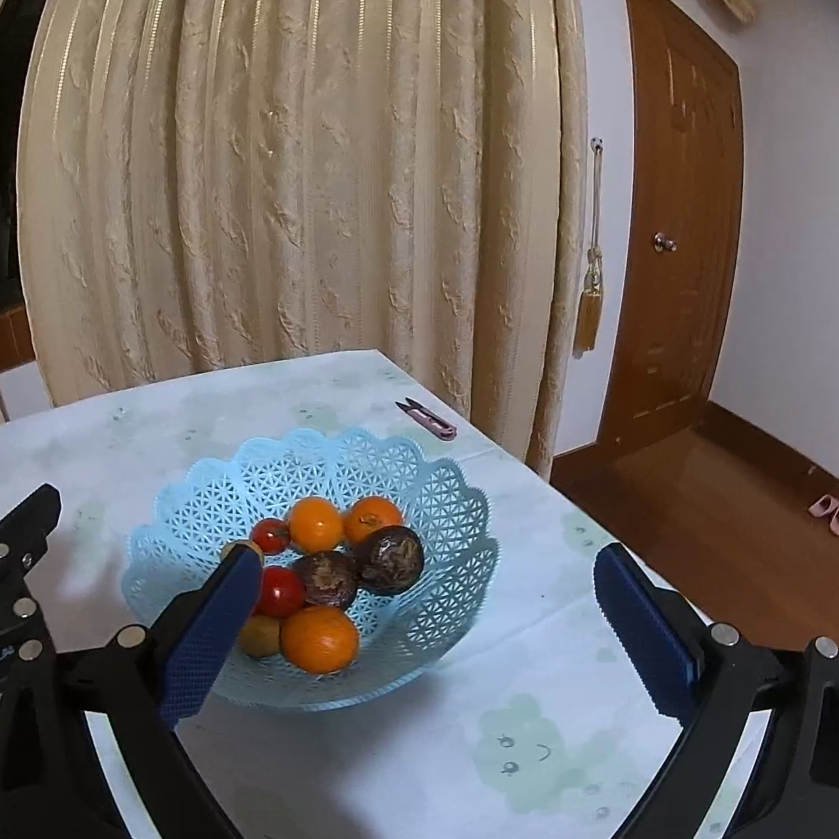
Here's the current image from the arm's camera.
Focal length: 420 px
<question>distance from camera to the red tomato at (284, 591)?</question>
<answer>19.5 cm or so.</answer>
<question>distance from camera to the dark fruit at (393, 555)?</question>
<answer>22.7 cm or so.</answer>
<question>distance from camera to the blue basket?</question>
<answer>20.6 cm or so.</answer>
